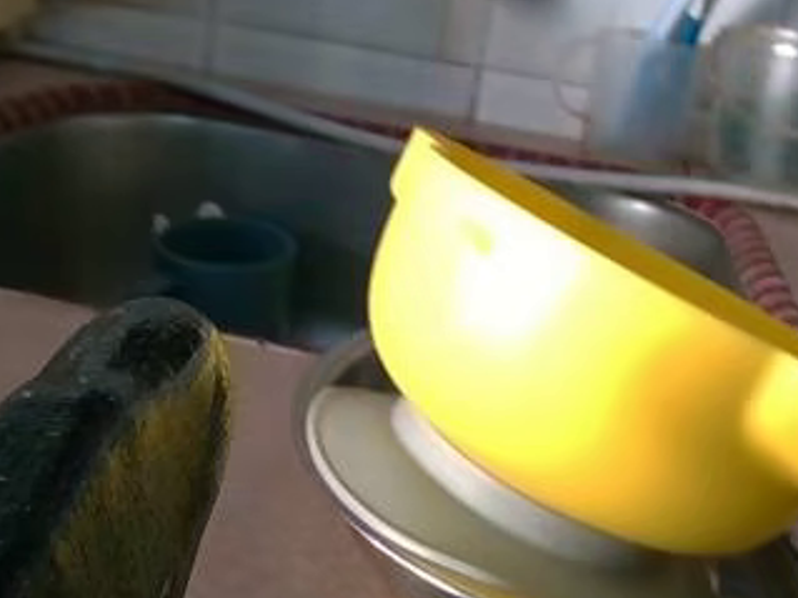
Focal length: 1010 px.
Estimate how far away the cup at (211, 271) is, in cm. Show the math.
Physical span: about 7.6 cm
Endpoints: (154, 263), (290, 283)
Apparent span = sqrt((290 - 154)^2 + (283 - 263)^2) = 137 px
Depth = focal length * physical span / apparent span = 1010 * 7.6 / 137 = 56.0 cm
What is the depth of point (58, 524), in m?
0.064
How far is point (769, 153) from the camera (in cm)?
57.8
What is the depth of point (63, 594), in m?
0.064
